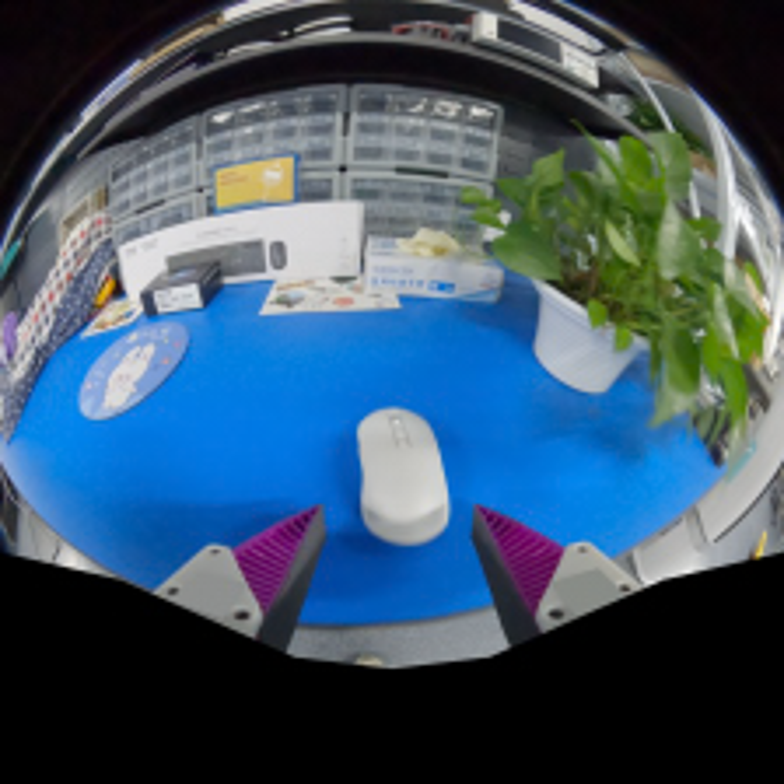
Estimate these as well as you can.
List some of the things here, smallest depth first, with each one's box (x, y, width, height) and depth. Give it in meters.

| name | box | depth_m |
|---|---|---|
| white computer mouse | [357, 410, 91, 136] | 0.193 |
| yellow box | [214, 154, 84, 60] | 0.376 |
| small black box | [140, 262, 84, 53] | 0.392 |
| white keyboard box | [119, 200, 245, 101] | 0.461 |
| printed paper card | [259, 276, 140, 39] | 0.467 |

